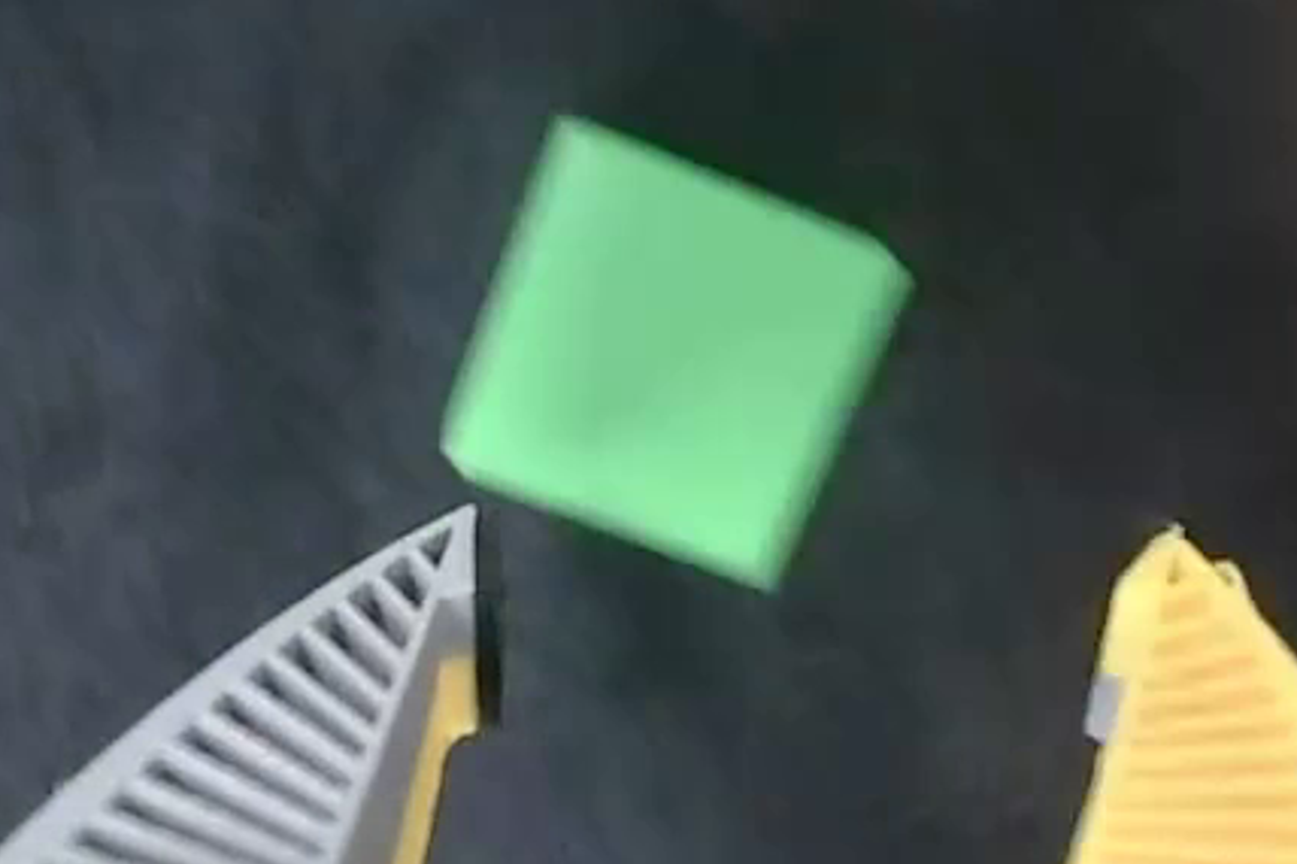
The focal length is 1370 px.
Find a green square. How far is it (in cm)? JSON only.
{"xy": [680, 334], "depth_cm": 13.8}
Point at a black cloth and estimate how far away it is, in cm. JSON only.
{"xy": [122, 1], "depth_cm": 13.7}
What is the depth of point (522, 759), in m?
0.170
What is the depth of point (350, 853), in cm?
9.1
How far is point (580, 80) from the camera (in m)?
0.139
